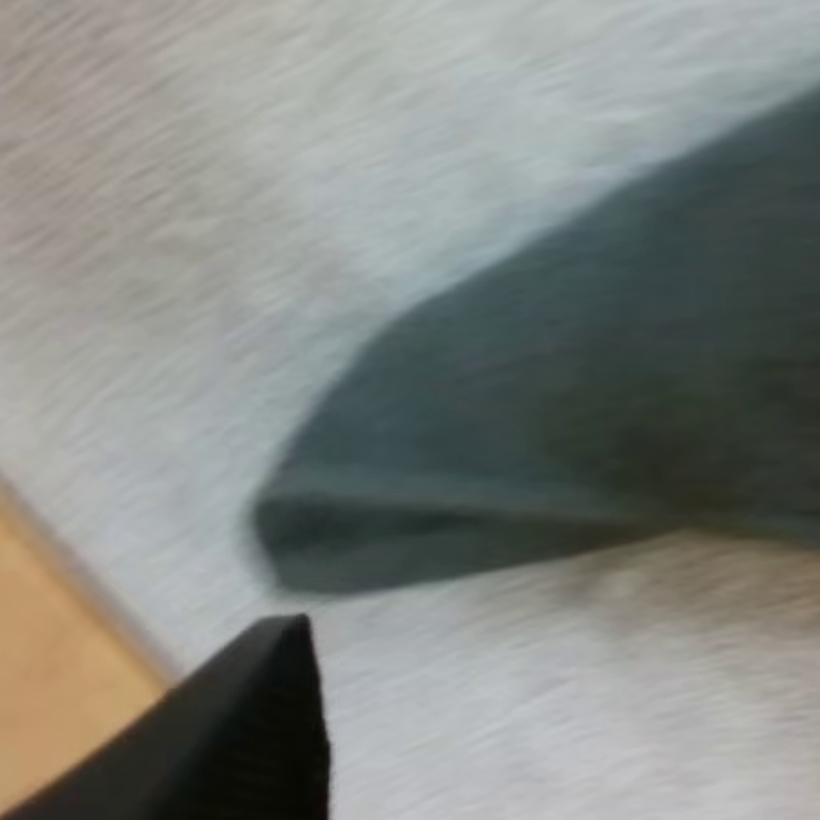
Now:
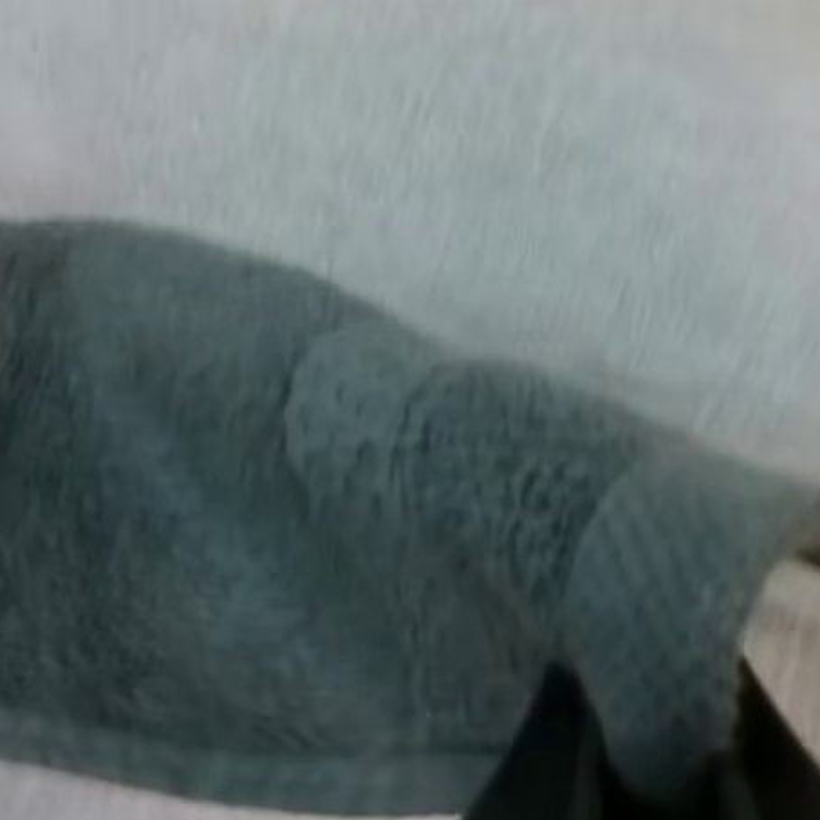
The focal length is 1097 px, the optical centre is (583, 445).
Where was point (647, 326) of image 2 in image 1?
out of view
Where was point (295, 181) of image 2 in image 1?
out of view
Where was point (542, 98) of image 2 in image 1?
out of view
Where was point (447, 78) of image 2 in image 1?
out of view
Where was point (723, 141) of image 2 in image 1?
out of view
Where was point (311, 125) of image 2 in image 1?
out of view
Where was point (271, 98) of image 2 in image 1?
out of view
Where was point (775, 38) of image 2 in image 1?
out of view
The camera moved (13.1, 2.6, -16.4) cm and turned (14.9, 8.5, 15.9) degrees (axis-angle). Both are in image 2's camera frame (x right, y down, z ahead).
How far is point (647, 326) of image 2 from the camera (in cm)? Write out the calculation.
Same point in image 1: out of view, so can't triangulate
Depth: about 42.6 cm
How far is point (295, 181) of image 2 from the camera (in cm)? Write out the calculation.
Same point in image 1: out of view, so can't triangulate
Depth: about 43.9 cm
